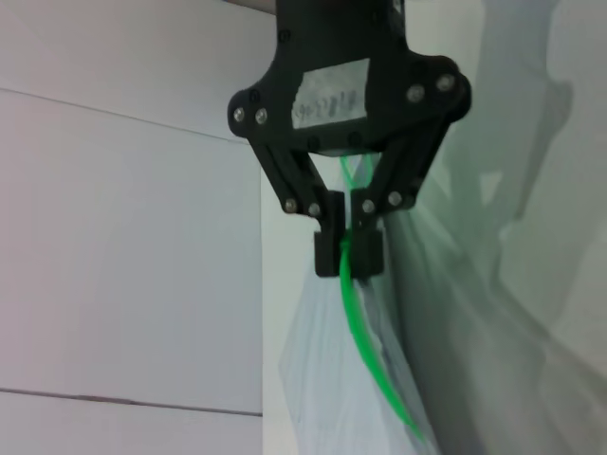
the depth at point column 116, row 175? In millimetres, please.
It's 681 mm away.
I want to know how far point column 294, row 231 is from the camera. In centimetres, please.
Somewhere near 56.1 cm.
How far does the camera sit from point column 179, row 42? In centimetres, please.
It's 86.6 cm away.
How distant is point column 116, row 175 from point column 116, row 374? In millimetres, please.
Around 251 mm.
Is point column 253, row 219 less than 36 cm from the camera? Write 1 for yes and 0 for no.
0
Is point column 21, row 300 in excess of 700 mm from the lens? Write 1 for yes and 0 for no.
0
